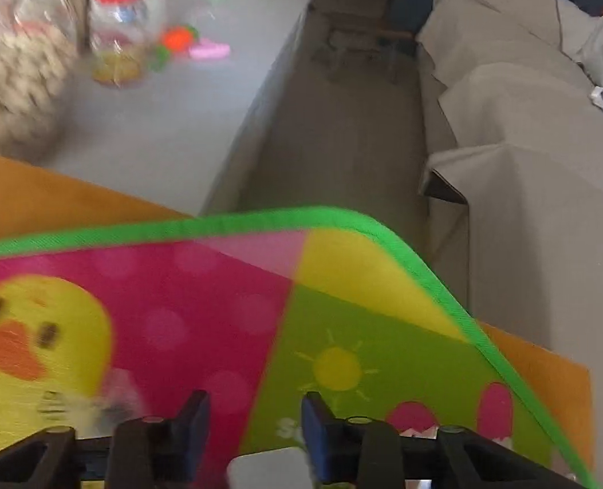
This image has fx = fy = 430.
Say how much deeper the grey-covered sofa near column 534, row 159 sits than the red-lidded jar near column 119, row 29. [m]
about 0.158 m
what is distance of the white table near column 190, row 103 to the camera
[m]
about 0.539 m
What distance is there between the white table near column 190, row 103 and the small white block near column 271, row 477 in m?
about 0.498 m
Determine the distance from the bag near column 111, row 405 to the spot at column 97, row 324. [m]
about 0.043 m
is the bag near column 111, row 405 closer than 0.1 m to the camera
Answer yes or no.
no
